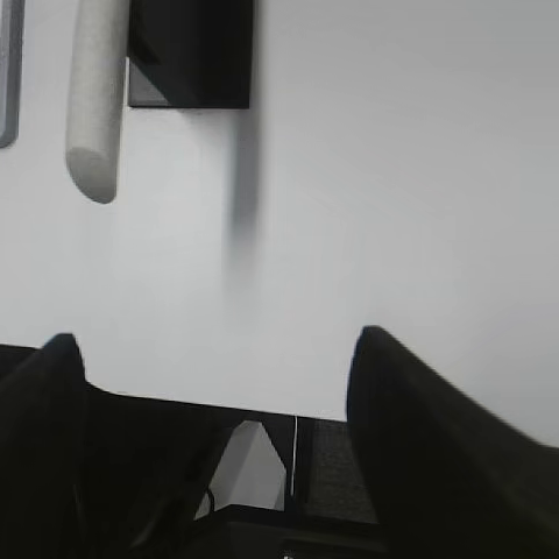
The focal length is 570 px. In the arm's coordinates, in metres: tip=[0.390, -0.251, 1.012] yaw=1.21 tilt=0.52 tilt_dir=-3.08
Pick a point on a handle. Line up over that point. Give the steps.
Handle: pixel (100, 40)
Going straight down, the gripper lands at: (299, 314)
Offset right in the picture ≈ -0.064 m
Offset up in the picture ≈ 0.114 m
Picture right, in the arm's axes = (cos(yaw), sin(yaw)) = (cos(1.21), sin(1.21)) = (0.353, 0.936)
Picture up, in the arm's axes = (-sin(yaw), cos(yaw)) = (-0.936, 0.353)
Move = offset right * picture right + offset up * picture up = -0.064 * (0.353, 0.936) + 0.114 * (-0.936, 0.353) = (-0.129, -0.020) m
Goal = tip + move = (0.390, -0.251) + (-0.129, -0.020) = (0.261, -0.271) m
Distance to move = sqrt((-0.129)^2 + (-0.020)^2) = 0.131 m
Lined up already (within 0.02 m)? 0.131 >= 0.02, so no
